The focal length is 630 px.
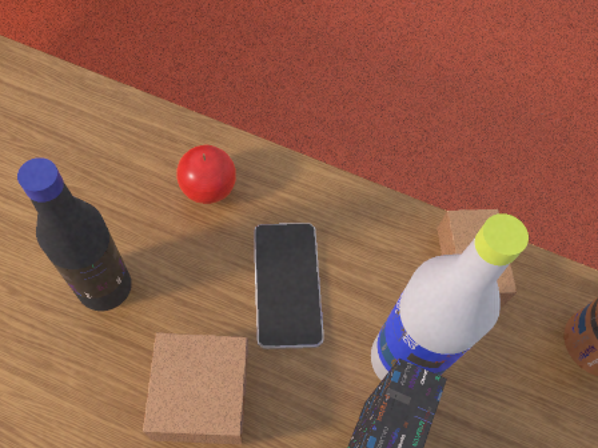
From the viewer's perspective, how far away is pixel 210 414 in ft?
1.89

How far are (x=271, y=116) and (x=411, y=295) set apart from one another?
1.52 m

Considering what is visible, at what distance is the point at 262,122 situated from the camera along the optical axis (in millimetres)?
1949

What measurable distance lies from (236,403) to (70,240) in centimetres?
21.2

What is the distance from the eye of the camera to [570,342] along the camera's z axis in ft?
2.21

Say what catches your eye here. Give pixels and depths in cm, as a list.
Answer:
- phone (287, 287): 69.4 cm
- box (196, 388): 58.6 cm

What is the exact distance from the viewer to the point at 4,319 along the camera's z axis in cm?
66.6

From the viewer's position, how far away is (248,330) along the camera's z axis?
0.68 metres

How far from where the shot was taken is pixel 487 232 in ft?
1.33

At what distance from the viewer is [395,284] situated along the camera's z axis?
71.3 centimetres

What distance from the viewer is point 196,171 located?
2.284ft

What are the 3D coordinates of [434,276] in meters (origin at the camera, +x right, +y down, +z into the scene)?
(0.104, 0.041, 0.483)

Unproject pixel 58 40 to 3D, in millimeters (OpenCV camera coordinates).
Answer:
(-771, -585, 2046)

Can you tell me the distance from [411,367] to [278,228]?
284 millimetres

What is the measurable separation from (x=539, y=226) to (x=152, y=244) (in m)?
1.42
